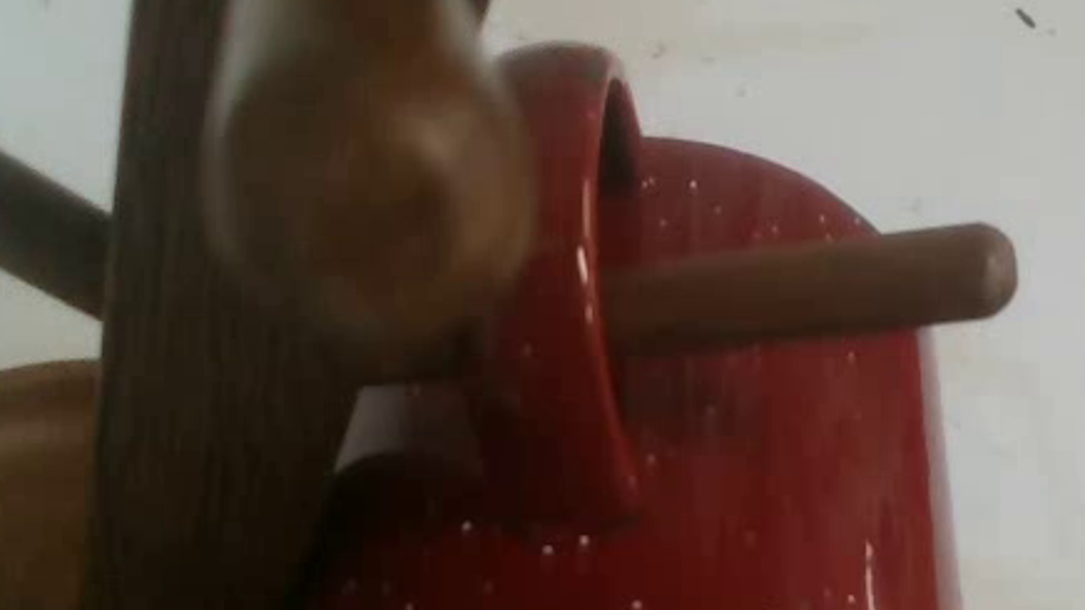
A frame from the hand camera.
Q: Which appears later when sweeping across the photo from left to right, the wooden peg at <819, 290> or the post at <197, 526>?
A. the wooden peg B. the post
A: A
Q: Looking from the camera, where would a wedge on the wooden peg at <819, 290> stop it from drifting sideways into the post at <197, 526>, right or left?
A. right B. left
A: B
